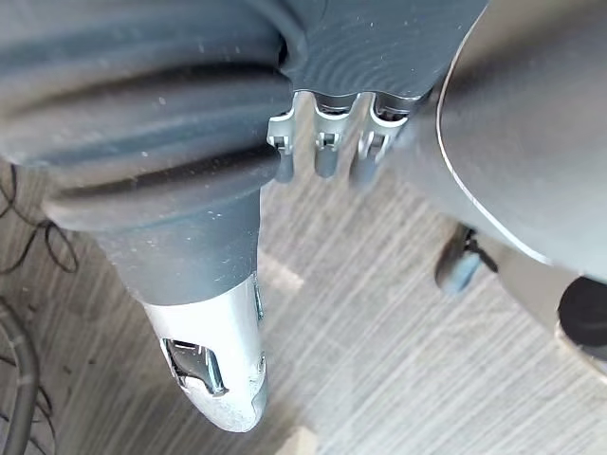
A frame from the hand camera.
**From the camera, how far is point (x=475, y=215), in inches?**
It's 5.6 in away.

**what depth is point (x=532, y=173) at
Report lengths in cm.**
Point (x=532, y=173) sits about 10.4 cm away.

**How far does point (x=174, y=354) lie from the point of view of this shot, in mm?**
Roughly 81 mm from the viewpoint.

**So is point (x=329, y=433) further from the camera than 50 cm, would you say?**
Yes.

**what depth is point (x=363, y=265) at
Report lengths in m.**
It's 0.629 m away.

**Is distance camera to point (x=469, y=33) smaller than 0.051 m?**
No.

